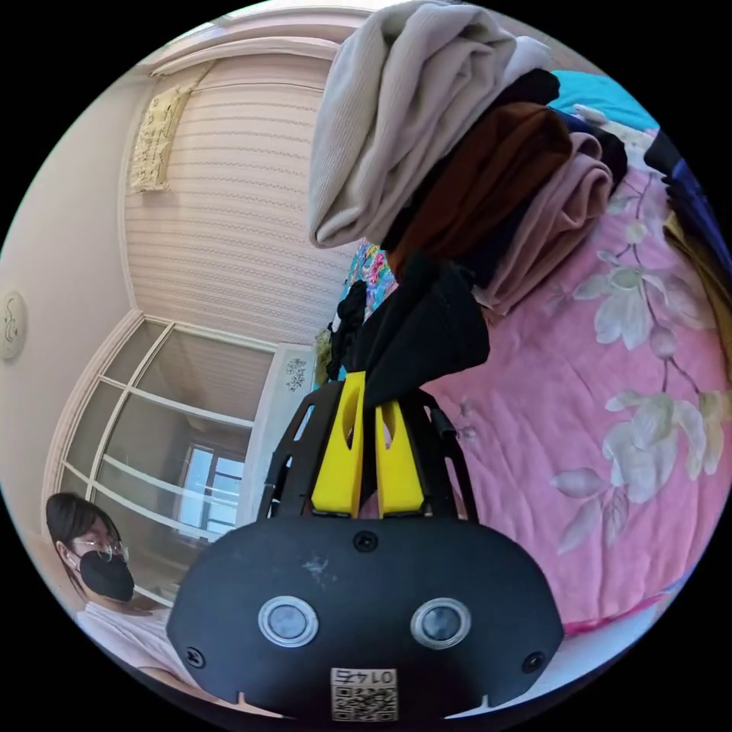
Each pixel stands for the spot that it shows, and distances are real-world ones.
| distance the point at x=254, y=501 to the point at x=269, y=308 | 1.70 m. |
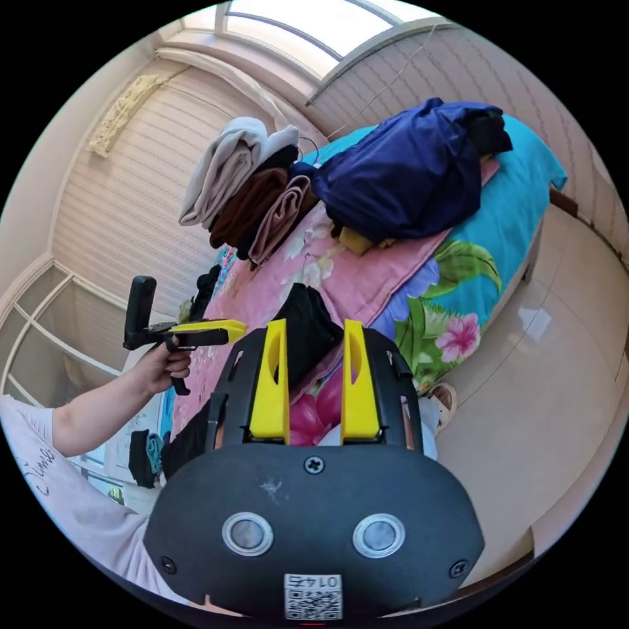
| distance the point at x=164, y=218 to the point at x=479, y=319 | 2.34 m. |
